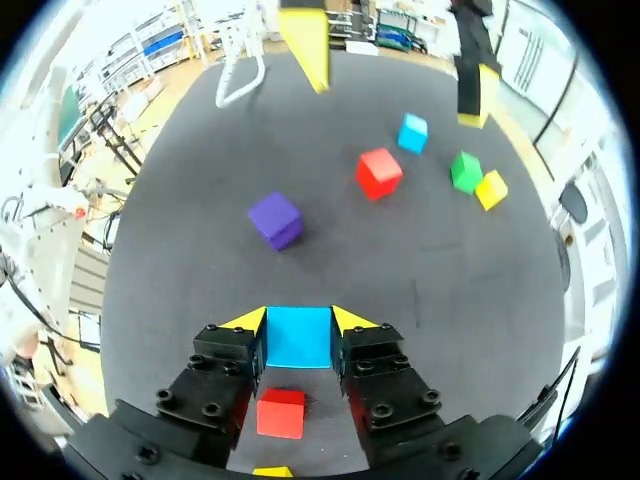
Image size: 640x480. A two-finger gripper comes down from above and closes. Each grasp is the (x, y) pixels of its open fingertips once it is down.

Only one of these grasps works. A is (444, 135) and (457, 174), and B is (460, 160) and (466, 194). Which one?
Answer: B

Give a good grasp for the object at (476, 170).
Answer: [[453, 156], [463, 195]]

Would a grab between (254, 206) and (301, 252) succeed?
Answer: Yes

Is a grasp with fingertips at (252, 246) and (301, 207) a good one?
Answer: Yes

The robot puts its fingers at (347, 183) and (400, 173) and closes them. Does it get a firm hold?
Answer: Yes

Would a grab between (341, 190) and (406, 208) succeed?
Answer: No

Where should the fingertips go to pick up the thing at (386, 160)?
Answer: [[344, 173], [406, 188]]

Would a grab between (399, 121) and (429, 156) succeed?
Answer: Yes

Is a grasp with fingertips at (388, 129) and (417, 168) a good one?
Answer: No

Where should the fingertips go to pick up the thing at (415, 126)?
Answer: [[391, 129], [428, 145]]

